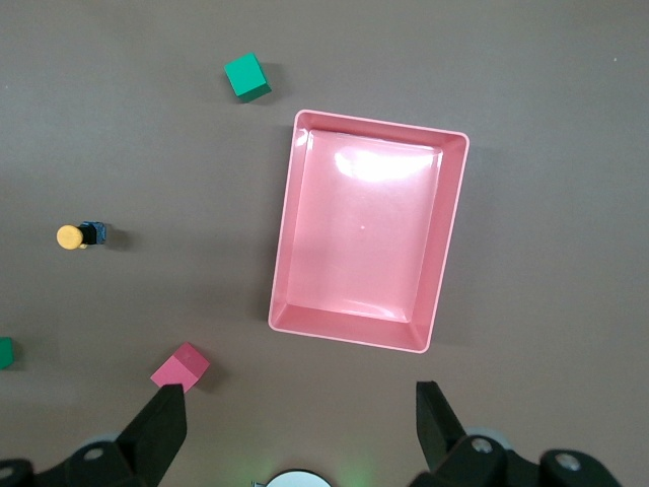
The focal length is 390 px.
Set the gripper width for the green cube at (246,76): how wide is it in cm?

4.8 centimetres

